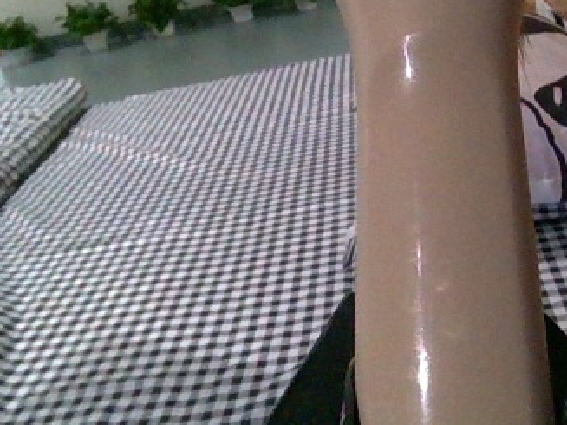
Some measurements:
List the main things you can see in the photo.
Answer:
Glossy beige object, checked cloth, potted plants, pale printed item
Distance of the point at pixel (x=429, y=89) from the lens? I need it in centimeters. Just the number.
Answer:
9.1
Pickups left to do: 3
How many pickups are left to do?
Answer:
3 pickups
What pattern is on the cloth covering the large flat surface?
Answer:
The cloth has a small black-and-white checked pattern.
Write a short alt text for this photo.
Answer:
A shiny beige, rounded object stands close to the camera in front of a wide fabric-covered surface, with plants in the background.
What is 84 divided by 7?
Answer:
84 divided by 7 is 12.
